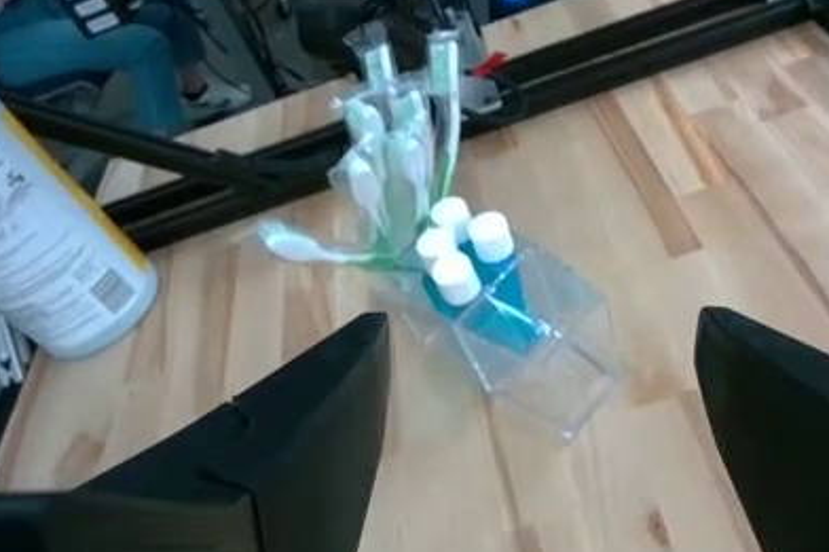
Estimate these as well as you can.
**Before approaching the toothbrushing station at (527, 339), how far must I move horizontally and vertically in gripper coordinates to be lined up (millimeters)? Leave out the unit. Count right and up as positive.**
12, -157

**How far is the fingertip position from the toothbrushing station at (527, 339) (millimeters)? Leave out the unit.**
321

